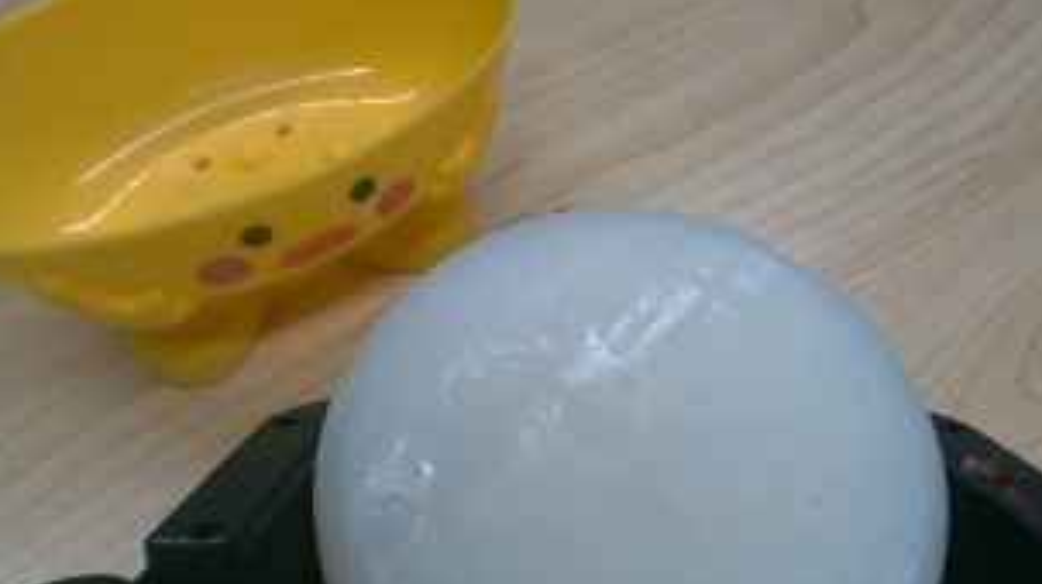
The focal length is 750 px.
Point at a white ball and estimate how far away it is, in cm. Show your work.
Position in the image: (631, 510)
Edges: (318, 511), (943, 511)
Span in pixels = 943 − 318 = 625 px
Physical span ≈ 6.0 cm
Distance from the camera = focal length × physical span ÷ span in pixels = 750 × 6.0 ÷ 625 = 7.2 cm
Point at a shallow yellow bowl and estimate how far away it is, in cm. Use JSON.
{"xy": [159, 146], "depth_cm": 17.2}
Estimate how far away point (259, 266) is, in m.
0.142
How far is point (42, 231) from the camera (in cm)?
15.3
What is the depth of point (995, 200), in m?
0.205
